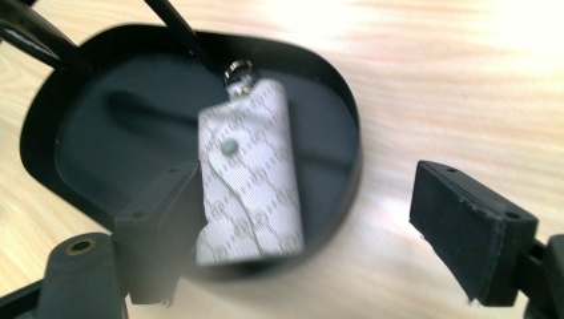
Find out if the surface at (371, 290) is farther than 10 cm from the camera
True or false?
true
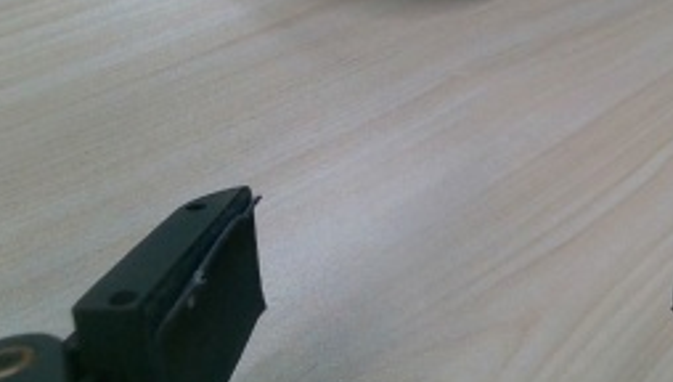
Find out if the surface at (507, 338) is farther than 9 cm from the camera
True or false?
true
